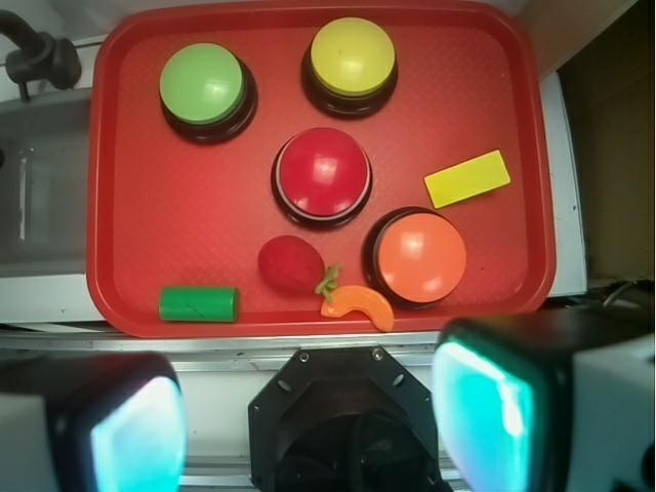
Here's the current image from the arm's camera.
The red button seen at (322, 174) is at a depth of 0.26 metres.
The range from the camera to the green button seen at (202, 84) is 0.27 metres.
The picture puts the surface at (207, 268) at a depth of 0.29 metres.
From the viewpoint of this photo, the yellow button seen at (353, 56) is 0.27 metres away.
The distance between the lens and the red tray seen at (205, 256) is 0.29 metres.
